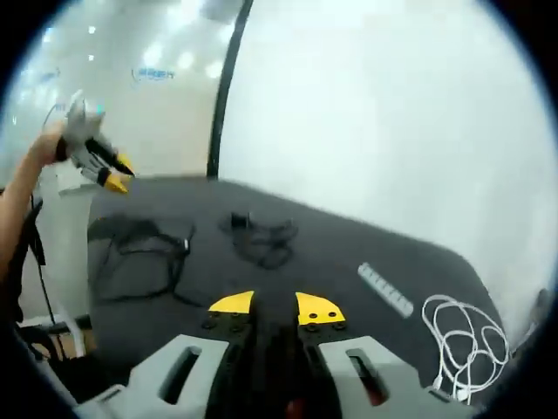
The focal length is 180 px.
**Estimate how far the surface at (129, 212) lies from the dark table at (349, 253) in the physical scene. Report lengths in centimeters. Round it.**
Just about 54 cm.

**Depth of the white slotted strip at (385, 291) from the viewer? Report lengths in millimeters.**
The depth is 222 mm.

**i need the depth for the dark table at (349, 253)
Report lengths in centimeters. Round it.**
36 cm, roughly.

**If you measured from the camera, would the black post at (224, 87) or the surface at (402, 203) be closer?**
The surface at (402, 203) is nearer.

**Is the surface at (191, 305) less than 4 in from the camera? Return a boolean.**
False

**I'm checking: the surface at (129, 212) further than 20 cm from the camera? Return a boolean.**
True

